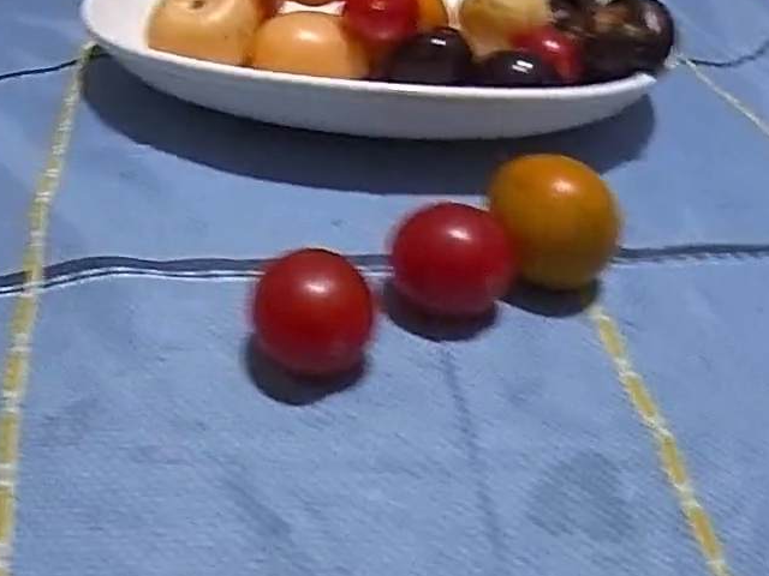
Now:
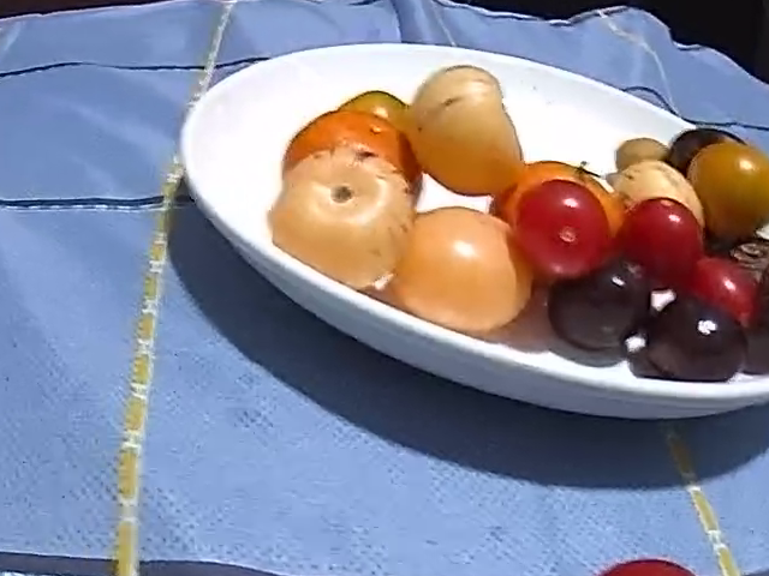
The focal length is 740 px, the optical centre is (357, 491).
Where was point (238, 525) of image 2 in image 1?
[125, 237]
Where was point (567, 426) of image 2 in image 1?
[408, 158]
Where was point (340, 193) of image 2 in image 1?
[196, 4]
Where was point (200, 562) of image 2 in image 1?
[93, 262]
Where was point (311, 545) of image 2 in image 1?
[182, 241]
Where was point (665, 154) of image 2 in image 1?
out of view
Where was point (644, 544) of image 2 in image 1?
hidden
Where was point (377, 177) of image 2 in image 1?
out of view
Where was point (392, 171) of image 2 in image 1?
out of view
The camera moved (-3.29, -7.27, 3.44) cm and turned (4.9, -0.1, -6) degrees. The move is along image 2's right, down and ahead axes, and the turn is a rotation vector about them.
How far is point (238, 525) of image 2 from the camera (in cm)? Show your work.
In image 1: (125, 237)
Lens distortion: too large to triangulate
Depth by eye ≈ 17.4 cm
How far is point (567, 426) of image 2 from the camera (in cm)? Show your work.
In image 1: (408, 158)
Lens distortion: too large to triangulate
Depth by eye ≈ 21.0 cm
